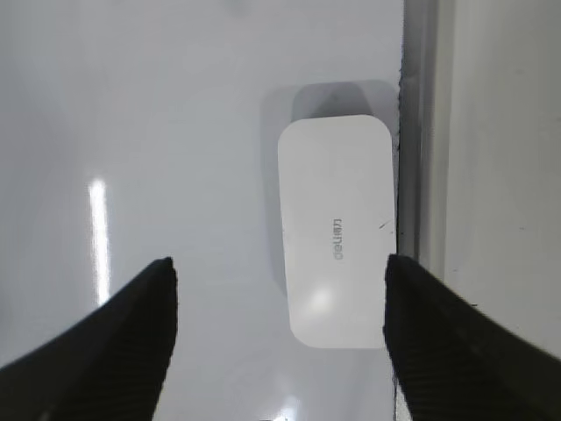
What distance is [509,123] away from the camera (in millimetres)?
234

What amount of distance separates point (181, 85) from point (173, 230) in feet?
0.295

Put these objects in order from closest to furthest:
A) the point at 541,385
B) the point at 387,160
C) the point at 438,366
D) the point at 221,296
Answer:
the point at 541,385
the point at 438,366
the point at 387,160
the point at 221,296

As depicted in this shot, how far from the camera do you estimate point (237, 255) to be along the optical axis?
0.271 m

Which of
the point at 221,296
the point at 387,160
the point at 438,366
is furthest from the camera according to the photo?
the point at 221,296

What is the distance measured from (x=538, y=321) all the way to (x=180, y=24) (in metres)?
0.270

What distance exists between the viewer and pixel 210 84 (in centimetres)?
25.5

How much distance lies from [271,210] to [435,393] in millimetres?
181

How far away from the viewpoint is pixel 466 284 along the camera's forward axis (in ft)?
0.832

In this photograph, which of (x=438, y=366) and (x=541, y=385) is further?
(x=438, y=366)

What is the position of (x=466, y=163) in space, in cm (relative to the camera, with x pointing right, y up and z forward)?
(10.3, 1.7, 24.1)

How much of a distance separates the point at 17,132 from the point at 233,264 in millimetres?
165

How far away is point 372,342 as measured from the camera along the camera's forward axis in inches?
9.83

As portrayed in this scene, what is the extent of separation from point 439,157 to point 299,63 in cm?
9.5

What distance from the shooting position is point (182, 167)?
0.267 m

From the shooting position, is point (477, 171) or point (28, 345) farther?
point (28, 345)

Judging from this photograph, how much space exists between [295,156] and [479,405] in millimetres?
173

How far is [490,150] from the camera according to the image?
0.238 m

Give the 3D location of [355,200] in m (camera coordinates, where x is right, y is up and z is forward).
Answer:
(0.040, -0.003, 0.236)

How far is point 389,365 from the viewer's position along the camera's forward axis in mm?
266

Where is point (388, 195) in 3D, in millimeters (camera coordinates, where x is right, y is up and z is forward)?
(57, 0, 232)

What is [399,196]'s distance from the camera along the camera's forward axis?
0.818 feet

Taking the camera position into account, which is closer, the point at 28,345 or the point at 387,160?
the point at 387,160
